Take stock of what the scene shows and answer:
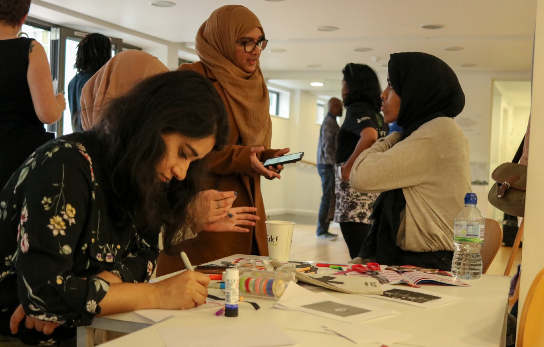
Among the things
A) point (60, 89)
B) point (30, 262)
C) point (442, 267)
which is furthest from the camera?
point (60, 89)

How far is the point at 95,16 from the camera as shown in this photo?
20.1 feet

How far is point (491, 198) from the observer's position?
2148 mm

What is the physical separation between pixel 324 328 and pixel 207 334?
244 mm

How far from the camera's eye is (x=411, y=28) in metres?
6.23

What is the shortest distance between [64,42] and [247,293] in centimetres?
575

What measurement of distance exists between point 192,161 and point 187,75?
25cm

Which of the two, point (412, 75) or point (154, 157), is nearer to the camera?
point (154, 157)

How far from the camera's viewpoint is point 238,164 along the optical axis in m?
2.06

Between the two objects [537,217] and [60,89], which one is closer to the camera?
[537,217]

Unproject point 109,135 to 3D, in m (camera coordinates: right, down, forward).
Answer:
(-0.39, -0.09, 1.32)

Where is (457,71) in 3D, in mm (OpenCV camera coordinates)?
(2875, -1584, 8461)

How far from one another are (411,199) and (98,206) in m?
1.23

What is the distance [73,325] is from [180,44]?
693cm

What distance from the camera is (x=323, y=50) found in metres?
7.52

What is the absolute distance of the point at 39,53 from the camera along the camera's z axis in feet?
7.33

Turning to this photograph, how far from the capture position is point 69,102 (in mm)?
2988

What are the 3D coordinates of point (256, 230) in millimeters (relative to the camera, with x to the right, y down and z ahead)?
(-63, 228, 2191)

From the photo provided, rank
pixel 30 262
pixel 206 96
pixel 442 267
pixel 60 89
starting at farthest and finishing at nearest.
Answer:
pixel 60 89
pixel 442 267
pixel 206 96
pixel 30 262

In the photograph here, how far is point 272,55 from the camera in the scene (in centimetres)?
795

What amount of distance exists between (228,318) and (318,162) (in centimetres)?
671

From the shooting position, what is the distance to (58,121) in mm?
6227
